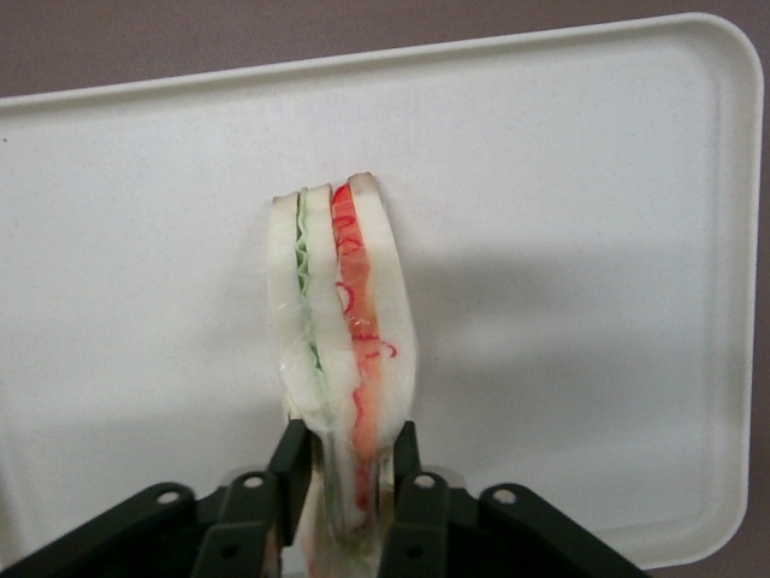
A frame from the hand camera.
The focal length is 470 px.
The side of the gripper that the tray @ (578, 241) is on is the right.
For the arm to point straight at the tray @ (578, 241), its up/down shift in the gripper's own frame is 68 millimeters up.
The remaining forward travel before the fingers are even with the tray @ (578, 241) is 66 millimeters.
